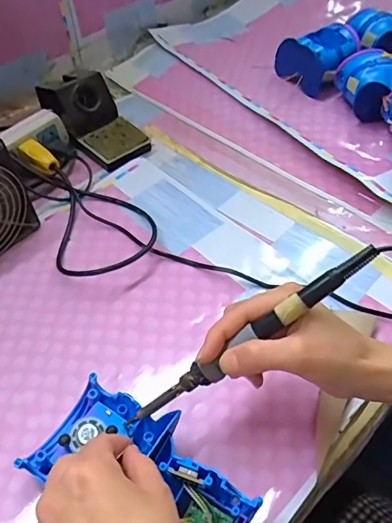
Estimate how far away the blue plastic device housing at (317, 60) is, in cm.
66.5
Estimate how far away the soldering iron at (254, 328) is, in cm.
31.9
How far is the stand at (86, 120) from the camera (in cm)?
61.2
